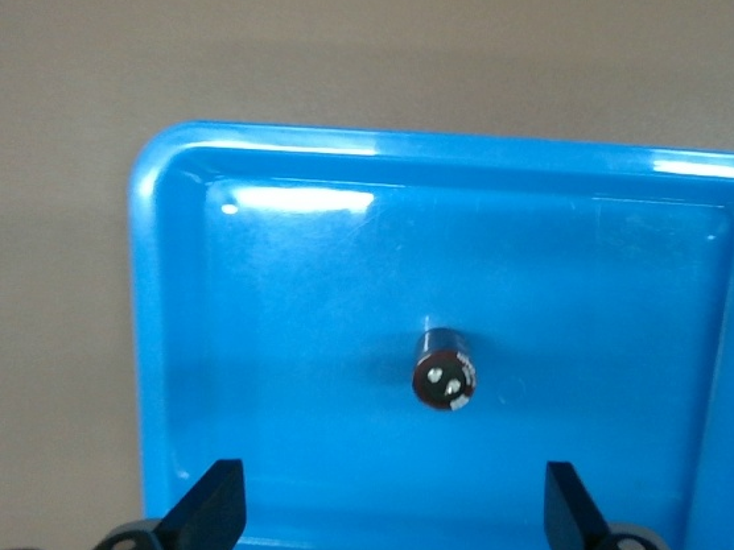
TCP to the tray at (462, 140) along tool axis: 8.5 centimetres
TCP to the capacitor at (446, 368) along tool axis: 7.2 centimetres
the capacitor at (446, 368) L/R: right
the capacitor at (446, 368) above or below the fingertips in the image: above
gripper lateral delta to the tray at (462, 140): 2.7 centimetres right
